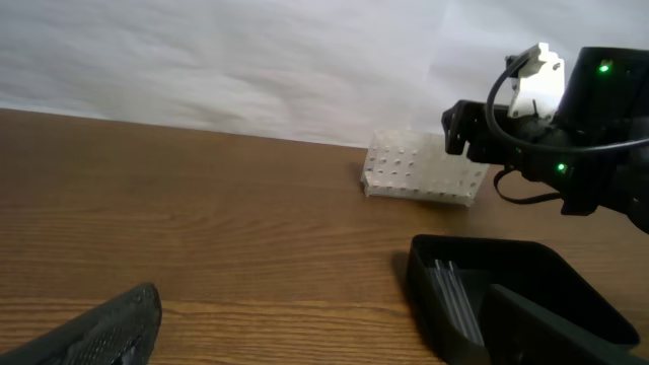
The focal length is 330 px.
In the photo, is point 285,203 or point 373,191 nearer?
point 285,203

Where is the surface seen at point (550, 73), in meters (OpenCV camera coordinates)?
(0.239, -0.113, 0.333)

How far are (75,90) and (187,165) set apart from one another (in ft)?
0.860

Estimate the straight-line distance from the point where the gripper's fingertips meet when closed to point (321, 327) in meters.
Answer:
0.220

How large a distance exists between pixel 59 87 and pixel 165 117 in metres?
0.173

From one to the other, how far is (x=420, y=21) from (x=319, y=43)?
0.177 metres

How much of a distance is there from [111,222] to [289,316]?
0.754 ft

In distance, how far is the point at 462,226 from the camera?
479 millimetres

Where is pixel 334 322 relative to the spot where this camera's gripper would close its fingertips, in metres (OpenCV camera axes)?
(0.015, 0.093, 0.205)

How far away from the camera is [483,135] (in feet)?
1.208

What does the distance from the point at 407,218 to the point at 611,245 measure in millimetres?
331

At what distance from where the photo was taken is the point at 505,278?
1.267 ft

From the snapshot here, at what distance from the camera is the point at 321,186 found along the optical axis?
1.684 feet

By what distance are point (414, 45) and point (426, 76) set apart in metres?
0.064

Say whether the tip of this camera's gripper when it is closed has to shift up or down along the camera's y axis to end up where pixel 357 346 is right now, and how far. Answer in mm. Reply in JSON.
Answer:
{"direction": "down", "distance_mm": 106}

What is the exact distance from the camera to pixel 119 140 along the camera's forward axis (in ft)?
1.747

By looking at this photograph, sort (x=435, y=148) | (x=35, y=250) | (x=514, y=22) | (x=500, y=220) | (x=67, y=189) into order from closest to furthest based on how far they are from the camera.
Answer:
(x=35, y=250) → (x=67, y=189) → (x=435, y=148) → (x=500, y=220) → (x=514, y=22)

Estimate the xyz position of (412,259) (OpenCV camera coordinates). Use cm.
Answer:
(10.1, 8.0, 34.8)

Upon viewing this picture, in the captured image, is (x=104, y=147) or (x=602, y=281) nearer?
(x=602, y=281)

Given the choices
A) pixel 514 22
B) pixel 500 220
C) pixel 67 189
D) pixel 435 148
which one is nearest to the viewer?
pixel 67 189

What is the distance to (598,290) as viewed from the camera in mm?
403

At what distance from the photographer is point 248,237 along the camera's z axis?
383 mm

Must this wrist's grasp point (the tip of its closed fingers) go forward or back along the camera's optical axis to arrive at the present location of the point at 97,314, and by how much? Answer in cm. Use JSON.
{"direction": "back", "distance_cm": 2.0}

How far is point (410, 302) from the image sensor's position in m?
0.338

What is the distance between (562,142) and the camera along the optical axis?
11.26 inches

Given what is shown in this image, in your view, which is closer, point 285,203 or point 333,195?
point 285,203

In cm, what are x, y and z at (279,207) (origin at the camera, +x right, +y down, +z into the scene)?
(-5.1, 3.2, 44.5)
